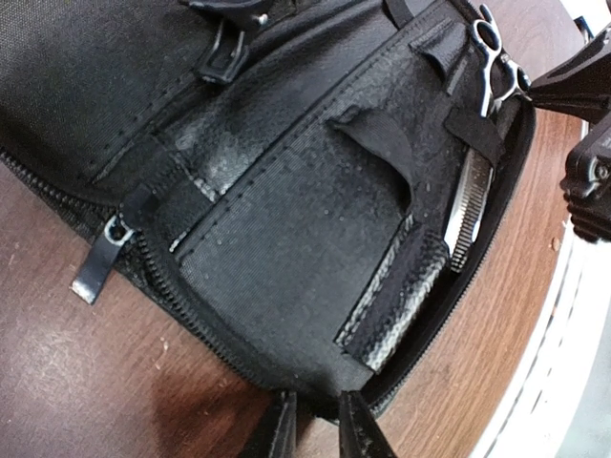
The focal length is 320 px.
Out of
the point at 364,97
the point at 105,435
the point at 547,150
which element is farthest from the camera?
the point at 547,150

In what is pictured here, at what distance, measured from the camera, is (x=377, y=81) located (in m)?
0.115

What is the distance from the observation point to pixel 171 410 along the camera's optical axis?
0.083 metres

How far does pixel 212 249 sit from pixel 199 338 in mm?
26

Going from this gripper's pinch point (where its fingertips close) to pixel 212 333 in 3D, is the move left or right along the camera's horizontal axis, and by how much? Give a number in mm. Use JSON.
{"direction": "left", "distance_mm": 29}

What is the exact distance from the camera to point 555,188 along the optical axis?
0.598 feet

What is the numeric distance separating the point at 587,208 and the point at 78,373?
0.534 feet

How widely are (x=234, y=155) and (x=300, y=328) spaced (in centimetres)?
5.6

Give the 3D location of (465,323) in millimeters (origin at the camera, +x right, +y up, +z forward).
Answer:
(70, -39, 133)

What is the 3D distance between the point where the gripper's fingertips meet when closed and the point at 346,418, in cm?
1.9

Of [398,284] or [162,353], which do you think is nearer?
[162,353]

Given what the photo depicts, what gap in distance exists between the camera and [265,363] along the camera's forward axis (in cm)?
9.1

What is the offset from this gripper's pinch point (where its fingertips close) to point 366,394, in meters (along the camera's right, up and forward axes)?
(0.018, -0.002, 0.011)

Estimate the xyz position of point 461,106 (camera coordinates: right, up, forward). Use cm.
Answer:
(7.1, 6.4, 13.5)

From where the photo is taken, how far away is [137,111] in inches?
3.08

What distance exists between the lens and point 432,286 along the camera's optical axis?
0.392 ft

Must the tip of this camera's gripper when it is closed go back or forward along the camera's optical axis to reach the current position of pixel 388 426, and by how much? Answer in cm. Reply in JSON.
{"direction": "forward", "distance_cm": 2.0}

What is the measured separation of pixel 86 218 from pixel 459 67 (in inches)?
6.80

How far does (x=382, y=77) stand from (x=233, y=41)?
0.061 meters

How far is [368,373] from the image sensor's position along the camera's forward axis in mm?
106

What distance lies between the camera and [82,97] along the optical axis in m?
0.071

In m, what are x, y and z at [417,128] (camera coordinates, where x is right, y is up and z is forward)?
(0.043, 0.045, 0.122)

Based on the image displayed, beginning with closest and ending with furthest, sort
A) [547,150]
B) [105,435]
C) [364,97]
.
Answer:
[105,435] → [364,97] → [547,150]

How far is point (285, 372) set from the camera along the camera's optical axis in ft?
0.308

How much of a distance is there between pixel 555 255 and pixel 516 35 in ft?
0.582

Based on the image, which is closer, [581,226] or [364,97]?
[581,226]

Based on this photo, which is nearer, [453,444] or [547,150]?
[453,444]
